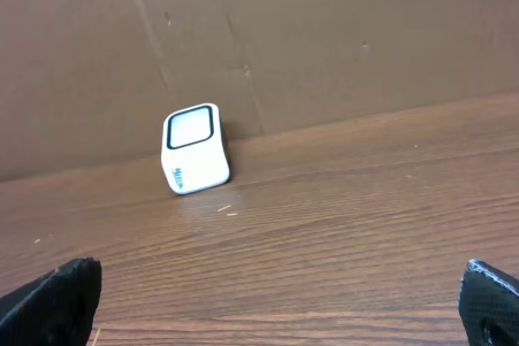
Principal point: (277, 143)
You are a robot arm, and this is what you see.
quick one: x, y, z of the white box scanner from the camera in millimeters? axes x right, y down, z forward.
-116, 26, 527
